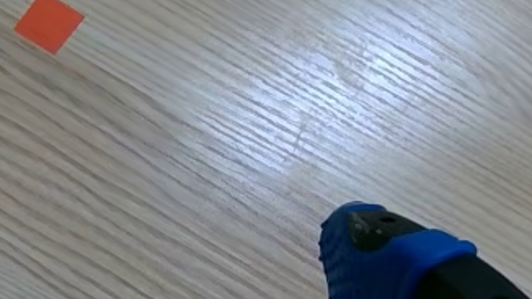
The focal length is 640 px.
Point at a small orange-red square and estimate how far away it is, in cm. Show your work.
Pixel: (49, 22)
Edges: (28, 9), (69, 36)
Size in the image = √((69 − 28)² + (36 − 9)²) = 49 px
Physical size ≈ 1.9 cm
Distance from the camera = focal length × physical size / size in the image = 640 × 1.9 / 49 = 24.8 cm
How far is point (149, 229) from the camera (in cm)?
24.7
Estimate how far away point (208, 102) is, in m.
0.26
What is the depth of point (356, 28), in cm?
27.3
